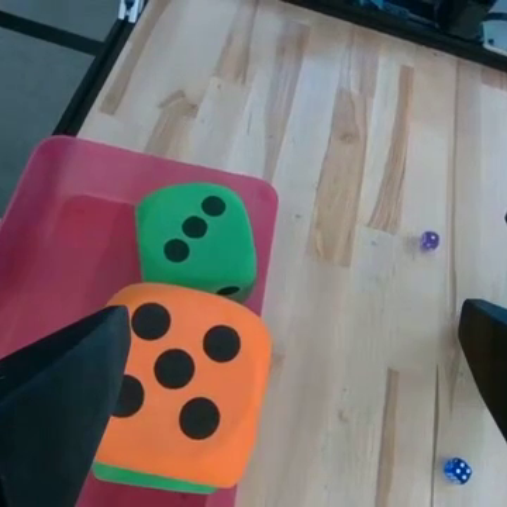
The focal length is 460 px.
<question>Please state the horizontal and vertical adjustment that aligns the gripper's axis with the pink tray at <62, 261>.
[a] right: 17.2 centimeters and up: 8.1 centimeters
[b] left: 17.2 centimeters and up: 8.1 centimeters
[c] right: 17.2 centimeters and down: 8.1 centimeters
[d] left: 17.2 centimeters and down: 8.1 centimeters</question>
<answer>d</answer>
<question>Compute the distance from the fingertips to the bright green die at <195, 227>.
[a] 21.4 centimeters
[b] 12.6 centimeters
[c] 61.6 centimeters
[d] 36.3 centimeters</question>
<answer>a</answer>
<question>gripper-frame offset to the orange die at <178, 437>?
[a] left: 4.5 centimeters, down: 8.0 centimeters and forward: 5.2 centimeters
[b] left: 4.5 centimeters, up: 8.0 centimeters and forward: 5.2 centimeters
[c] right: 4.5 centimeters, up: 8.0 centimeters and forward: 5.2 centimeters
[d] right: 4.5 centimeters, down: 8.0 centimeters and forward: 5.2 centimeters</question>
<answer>a</answer>
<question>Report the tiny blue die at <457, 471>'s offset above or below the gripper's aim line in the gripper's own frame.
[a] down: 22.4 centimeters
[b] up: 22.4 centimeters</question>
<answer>a</answer>
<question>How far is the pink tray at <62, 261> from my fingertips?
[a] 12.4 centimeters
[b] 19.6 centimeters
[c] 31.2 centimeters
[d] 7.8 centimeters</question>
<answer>c</answer>
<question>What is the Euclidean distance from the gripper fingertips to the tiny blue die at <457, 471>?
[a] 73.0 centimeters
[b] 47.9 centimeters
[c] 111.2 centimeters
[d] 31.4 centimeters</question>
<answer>d</answer>
